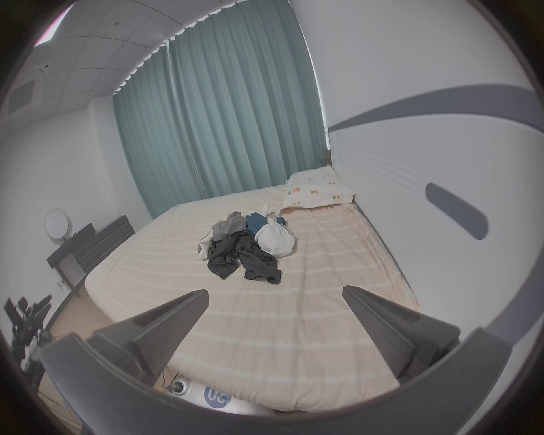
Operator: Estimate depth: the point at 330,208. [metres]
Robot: Around 0.79 m.
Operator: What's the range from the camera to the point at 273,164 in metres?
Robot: Around 1.70 m.
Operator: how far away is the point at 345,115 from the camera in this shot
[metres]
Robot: Around 0.64 m.
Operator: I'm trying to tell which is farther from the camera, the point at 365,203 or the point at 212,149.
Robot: The point at 212,149.
